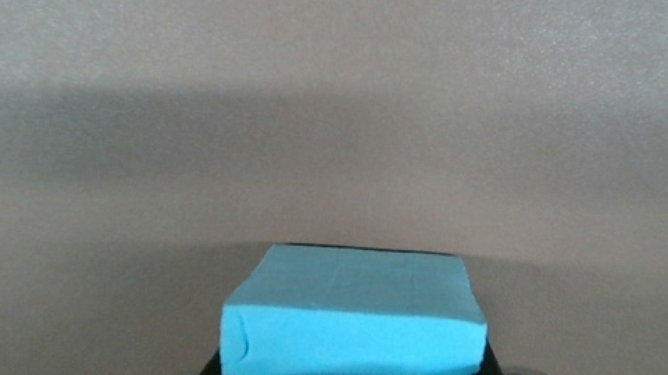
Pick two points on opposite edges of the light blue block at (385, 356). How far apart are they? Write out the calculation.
Actual size ~ 6.0 cm
Opposite edges: (221, 356), (482, 356)
Size in the image = 482 - 221 = 261 px
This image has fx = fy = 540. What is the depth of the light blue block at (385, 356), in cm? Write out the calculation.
Distance = focal length * actual size / size in the image = 540 * 6.0 / 261 = 12.4 cm
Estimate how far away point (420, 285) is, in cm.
14.4
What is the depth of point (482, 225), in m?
0.179
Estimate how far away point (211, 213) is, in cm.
17.8
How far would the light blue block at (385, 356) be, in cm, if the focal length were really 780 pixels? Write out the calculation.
Distance = focal length * actual size / size in the image = 780 * 6.0 / 261 = 17.9 cm
